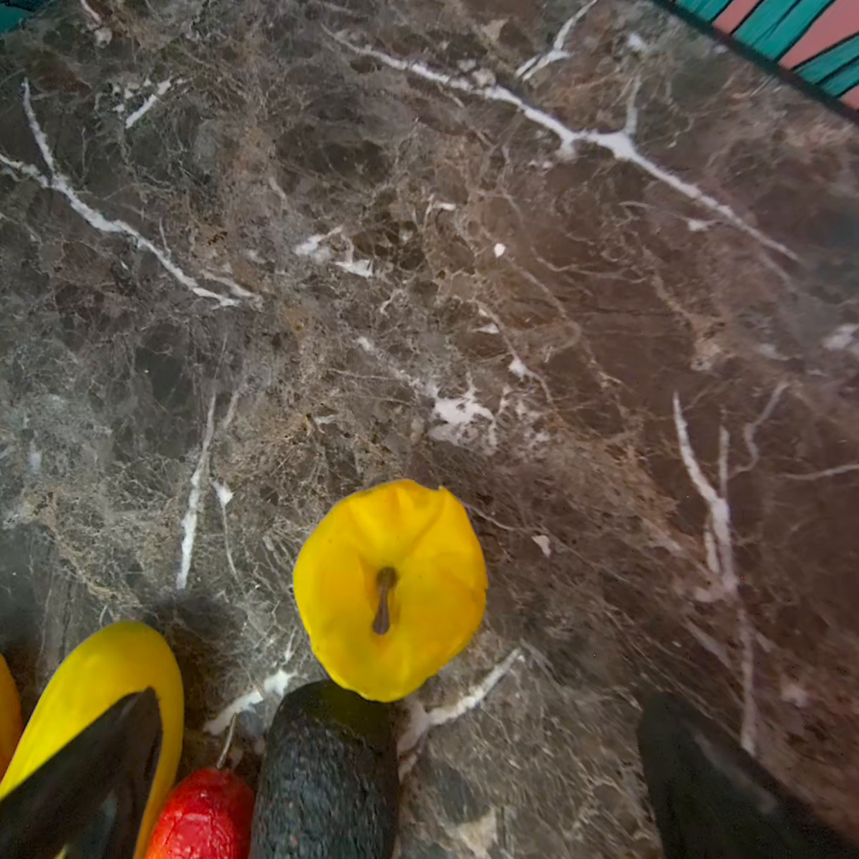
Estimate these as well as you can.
If the bumpy yellow fruit seen at column 389, row 577 were pushed directly away from the long yellow fruit seen at column 122, row 660, would it move to the left or right in the image? -> Right.
If this image were mirrored top-to-bottom, would the long yellow fruit seen at column 122, row 660 then be to the right or left of the bumpy yellow fruit seen at column 389, row 577? -> Left.
